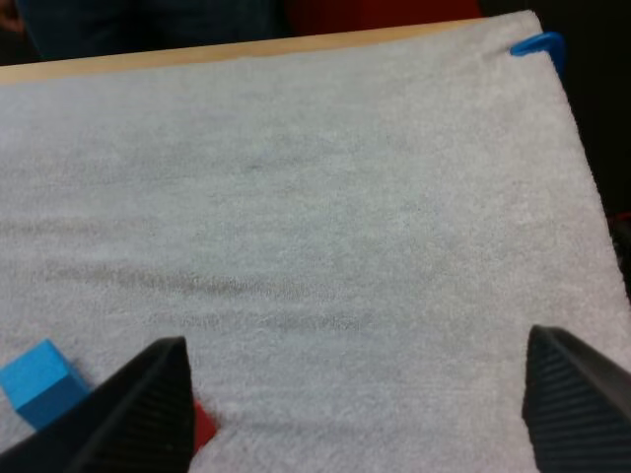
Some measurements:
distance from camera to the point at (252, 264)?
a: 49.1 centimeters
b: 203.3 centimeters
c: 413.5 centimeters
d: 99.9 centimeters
a
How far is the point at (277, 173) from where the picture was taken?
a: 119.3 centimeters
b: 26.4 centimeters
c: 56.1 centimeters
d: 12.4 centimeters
c
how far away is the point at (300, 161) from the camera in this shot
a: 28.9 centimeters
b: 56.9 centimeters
b
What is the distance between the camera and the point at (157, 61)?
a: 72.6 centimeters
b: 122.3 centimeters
a
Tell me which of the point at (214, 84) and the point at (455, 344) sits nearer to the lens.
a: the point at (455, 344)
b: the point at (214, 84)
a
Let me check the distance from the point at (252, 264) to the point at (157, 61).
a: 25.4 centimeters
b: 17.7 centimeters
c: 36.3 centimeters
c
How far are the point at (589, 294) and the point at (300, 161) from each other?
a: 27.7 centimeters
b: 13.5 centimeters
a
